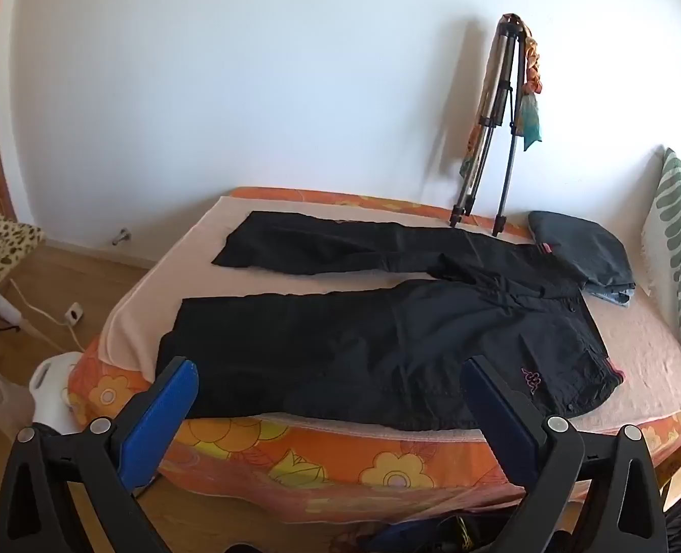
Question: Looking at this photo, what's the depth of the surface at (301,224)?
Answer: 0.564 m.

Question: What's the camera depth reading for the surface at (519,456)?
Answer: 0.062 m.

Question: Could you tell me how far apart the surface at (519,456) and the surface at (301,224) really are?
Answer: 0.535 m.

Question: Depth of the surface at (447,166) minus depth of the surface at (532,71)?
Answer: 0.255 m.

